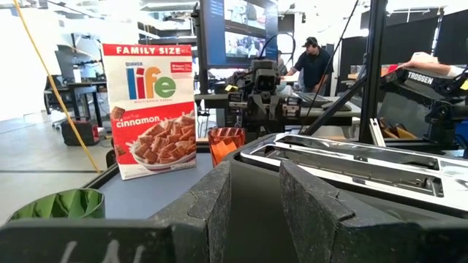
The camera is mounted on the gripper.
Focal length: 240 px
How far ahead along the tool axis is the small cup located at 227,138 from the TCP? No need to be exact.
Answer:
Along where the gripper points, the separation between its tips and the small cup located at 227,138 is 40 cm.
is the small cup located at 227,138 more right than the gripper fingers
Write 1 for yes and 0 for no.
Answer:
0
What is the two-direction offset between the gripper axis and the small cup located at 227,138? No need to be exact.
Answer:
The alignment correction needed for the small cup located at 227,138 in the gripper's own frame is 3 cm left and 14 cm down.
